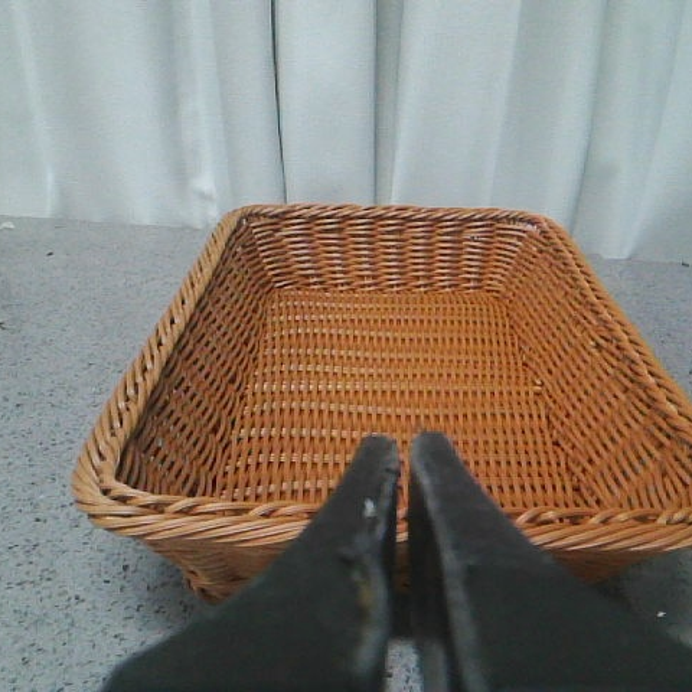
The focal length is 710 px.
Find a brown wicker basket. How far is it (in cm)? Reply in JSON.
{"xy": [322, 327], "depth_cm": 47.0}
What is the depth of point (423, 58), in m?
0.585
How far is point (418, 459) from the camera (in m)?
0.099
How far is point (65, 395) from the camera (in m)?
0.405
